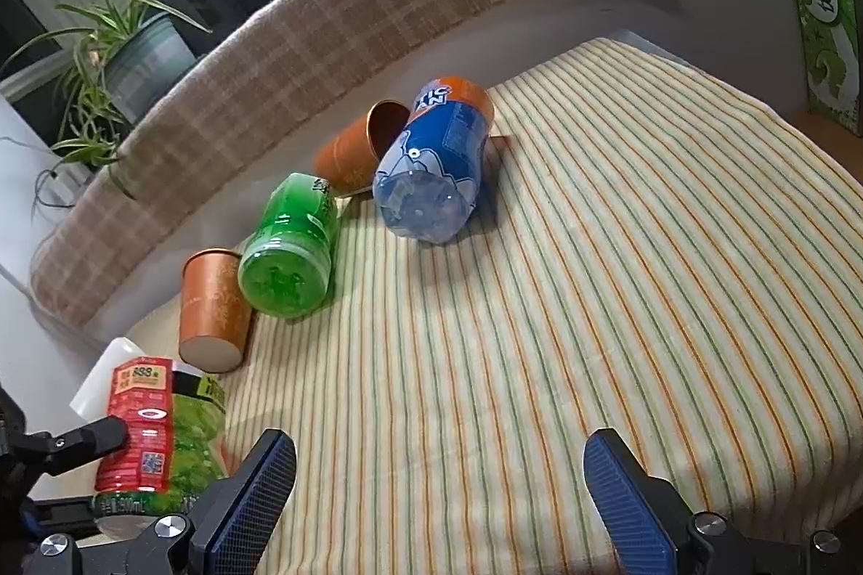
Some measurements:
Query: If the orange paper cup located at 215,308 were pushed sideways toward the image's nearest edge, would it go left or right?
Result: left
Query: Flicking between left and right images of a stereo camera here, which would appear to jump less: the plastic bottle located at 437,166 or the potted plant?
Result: the potted plant
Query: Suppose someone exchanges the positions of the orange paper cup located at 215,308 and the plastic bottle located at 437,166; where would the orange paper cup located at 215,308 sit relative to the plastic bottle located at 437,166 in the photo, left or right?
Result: right
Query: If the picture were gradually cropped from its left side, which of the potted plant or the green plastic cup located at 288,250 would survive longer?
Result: the green plastic cup
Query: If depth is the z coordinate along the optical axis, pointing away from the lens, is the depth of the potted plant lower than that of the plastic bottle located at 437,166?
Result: no
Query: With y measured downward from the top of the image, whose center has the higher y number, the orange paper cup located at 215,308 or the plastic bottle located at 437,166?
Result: the orange paper cup
